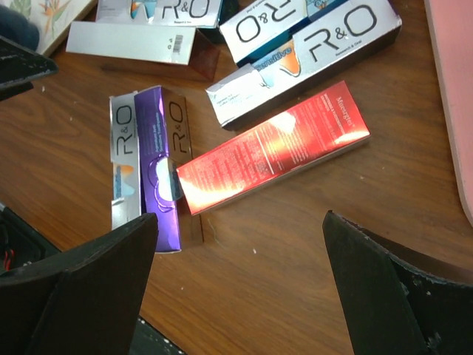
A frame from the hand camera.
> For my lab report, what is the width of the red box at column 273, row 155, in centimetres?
5.6
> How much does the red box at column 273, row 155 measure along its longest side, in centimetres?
19.4
